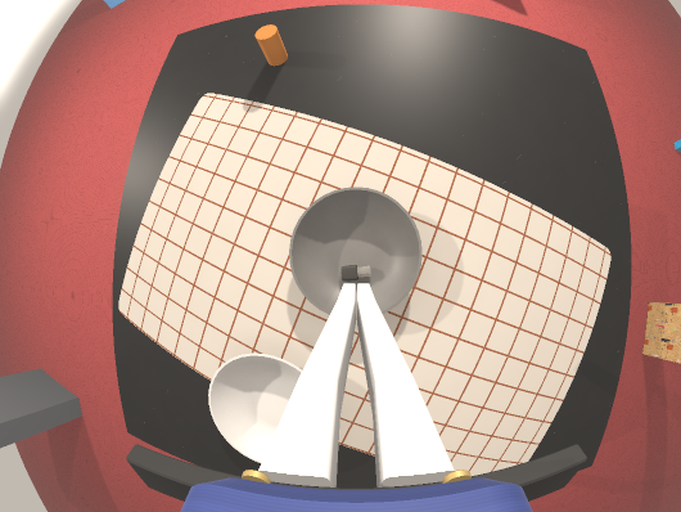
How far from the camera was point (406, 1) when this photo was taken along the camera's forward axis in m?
1.047

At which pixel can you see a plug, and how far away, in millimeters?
[355, 272], 313 millimeters

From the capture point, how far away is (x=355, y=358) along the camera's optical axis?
1.064 feet

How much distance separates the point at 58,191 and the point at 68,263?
57.2cm

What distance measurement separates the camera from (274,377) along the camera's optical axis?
0.330 meters

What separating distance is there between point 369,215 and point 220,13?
1832mm

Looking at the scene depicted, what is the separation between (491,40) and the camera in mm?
328

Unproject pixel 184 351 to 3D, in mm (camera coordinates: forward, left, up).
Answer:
(351, 224, -137)

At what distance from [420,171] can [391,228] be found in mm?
83

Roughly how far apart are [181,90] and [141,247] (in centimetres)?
27.4

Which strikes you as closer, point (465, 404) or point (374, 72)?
point (465, 404)

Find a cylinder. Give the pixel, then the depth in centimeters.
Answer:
[271,44], 31.6 centimeters

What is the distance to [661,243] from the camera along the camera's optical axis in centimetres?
80.8

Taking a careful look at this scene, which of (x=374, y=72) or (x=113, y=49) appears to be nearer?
(x=374, y=72)

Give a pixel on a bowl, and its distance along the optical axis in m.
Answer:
[357, 242], 0.328 m

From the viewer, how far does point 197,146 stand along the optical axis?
1.210 feet

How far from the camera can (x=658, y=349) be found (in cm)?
68.3

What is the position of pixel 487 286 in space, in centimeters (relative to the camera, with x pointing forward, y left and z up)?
(31.1, -17.7, -3.8)

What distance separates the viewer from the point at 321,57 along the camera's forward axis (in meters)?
0.357

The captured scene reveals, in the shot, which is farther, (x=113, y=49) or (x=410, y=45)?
(x=113, y=49)
